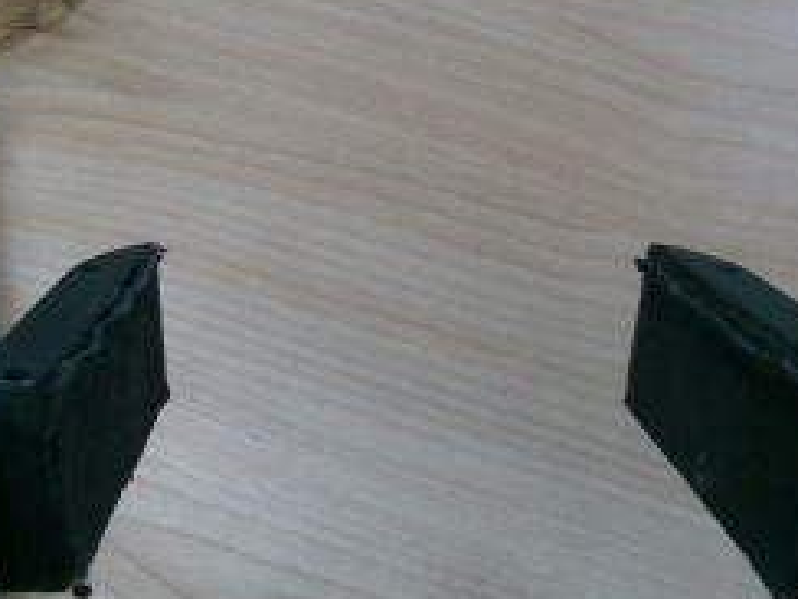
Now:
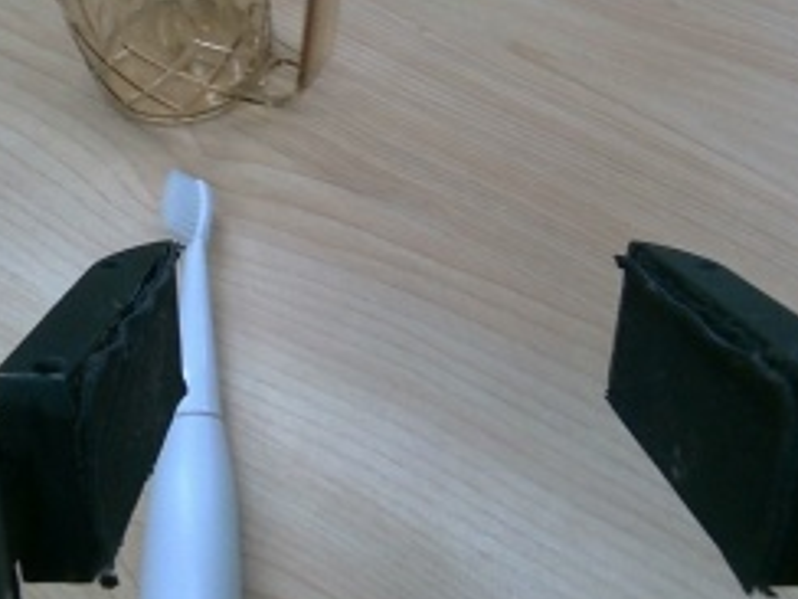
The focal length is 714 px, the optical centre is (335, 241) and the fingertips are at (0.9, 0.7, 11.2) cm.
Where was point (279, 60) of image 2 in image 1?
out of view
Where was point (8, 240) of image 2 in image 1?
out of view
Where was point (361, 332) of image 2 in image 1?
[139, 209]
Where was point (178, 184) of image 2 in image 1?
out of view
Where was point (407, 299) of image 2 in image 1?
[183, 175]
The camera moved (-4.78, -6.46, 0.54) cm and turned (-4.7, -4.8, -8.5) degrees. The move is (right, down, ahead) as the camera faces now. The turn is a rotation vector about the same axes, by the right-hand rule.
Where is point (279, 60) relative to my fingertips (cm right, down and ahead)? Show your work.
Same point in image 1: out of view, so can't triangulate
Depth ≈ 26.7 cm
Right of the camera = (x − centre x) × depth / focal length = (279 − 335) × 26.7 / 714 = -2.1 cm
Down from the camera = (y − centre y) × depth / focal length = (60 − 241) × 26.7 / 714 = -6.8 cm
Offset = (right, down, depth) − fingertips = (-2.1, -6.8, 26.7) − (0.9, 0.7, 11.2) = (-3.0, -7.5, 15.5) cm
Is that point where the fingertips would close? no
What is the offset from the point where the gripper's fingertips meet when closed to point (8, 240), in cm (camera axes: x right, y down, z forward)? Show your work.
Same point in image 1: out of view, so can't triangulate
Depth ≈ 23.9 cm
Right of the camera = (x − centre x) × depth / focal length = (8 − 335) × 23.9 / 714 = -10.9 cm
Down from the camera = (y − centre y) × depth / focal length = (240 − 241) × 23.9 / 714 = 0.0 cm
Offset = (right, down, depth) − fingertips = (-10.9, 0.0, 23.9) − (0.9, 0.7, 11.2) = (-11.8, -0.7, 12.7) cm
Is that point where the fingertips would close? no
